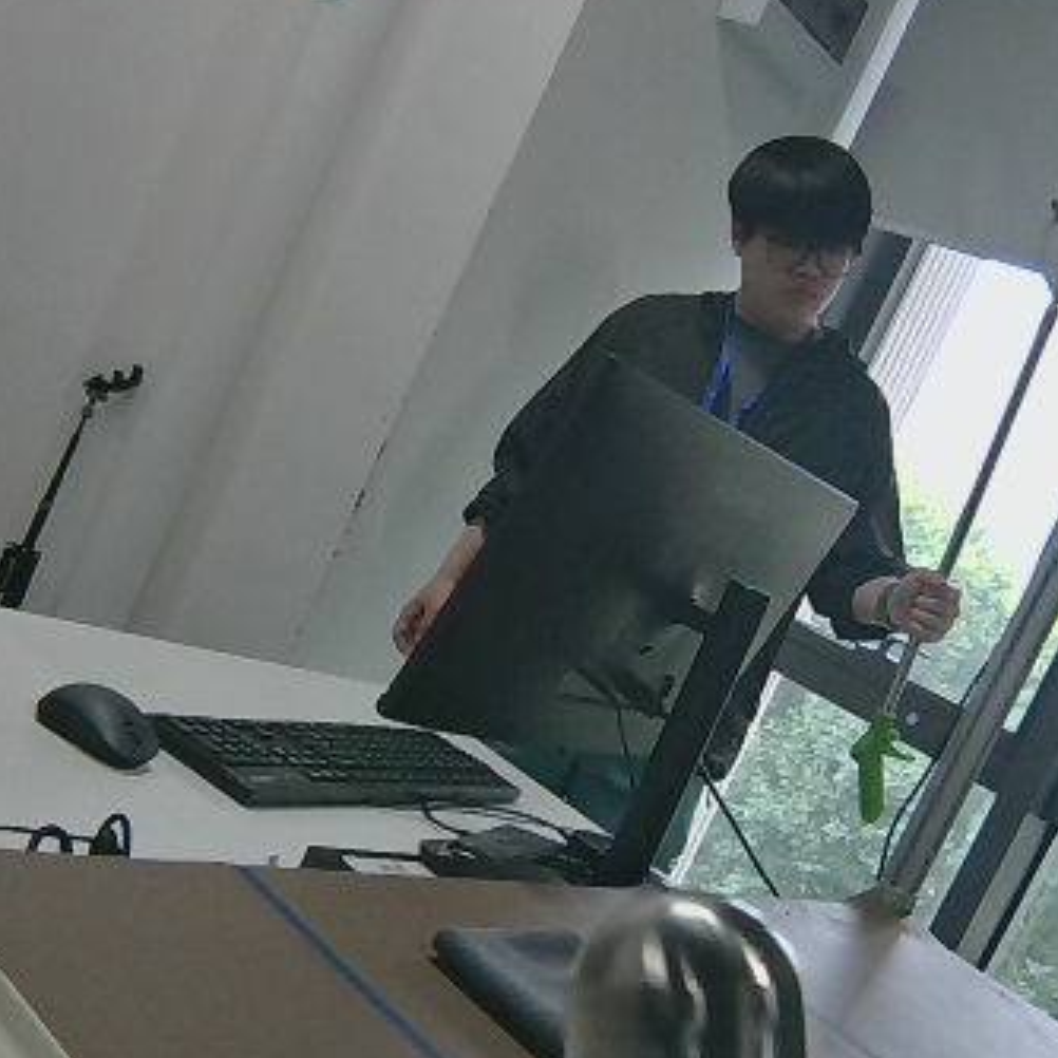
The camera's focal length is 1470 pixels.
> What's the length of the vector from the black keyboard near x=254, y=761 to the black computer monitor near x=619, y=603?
approx. 340 millimetres
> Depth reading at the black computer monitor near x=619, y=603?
approx. 1219 millimetres
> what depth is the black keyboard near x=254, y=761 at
approx. 1257 millimetres
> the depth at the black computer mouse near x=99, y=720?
approx. 1167 millimetres
